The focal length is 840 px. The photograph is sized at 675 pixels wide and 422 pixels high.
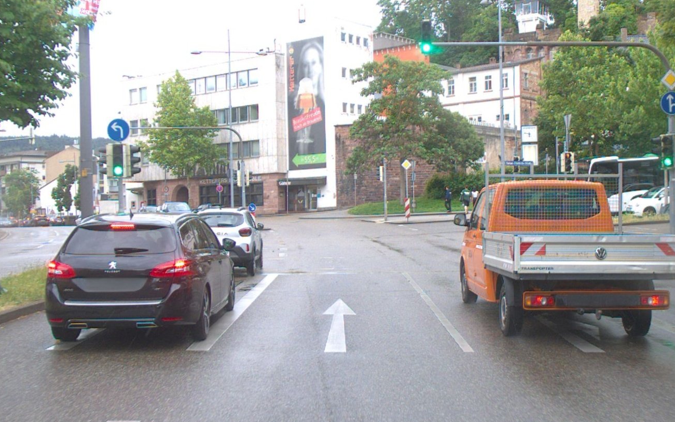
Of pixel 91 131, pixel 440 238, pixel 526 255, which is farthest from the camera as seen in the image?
pixel 440 238

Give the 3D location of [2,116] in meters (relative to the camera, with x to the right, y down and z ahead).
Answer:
(-5.13, -1.39, 13.08)

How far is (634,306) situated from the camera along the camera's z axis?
9086 millimetres

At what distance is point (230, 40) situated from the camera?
52.7m

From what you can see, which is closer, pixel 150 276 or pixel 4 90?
pixel 150 276

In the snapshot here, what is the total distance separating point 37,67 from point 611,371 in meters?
9.62

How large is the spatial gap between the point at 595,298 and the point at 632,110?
29.8 meters

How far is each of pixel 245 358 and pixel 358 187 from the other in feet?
221

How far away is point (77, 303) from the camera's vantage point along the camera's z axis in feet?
29.2

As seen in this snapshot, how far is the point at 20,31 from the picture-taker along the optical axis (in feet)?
45.5

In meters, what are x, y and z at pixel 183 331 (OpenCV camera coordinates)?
(-1.70, 1.28, 9.36)

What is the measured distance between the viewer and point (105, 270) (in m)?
8.85

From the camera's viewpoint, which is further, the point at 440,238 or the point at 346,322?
the point at 440,238

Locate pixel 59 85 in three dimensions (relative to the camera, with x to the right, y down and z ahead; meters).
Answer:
(-4.56, -1.96, 14.00)

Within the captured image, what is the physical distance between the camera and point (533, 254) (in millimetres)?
8705

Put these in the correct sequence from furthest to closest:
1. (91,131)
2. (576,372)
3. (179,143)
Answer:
(179,143), (91,131), (576,372)

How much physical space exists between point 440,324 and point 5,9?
26.7 ft

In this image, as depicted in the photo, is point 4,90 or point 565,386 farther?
point 4,90

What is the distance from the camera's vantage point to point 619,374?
8273 millimetres

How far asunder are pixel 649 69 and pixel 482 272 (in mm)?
28398

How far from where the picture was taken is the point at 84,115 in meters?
19.3

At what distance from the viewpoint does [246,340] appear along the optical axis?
9785mm

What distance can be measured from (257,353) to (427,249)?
18869 millimetres
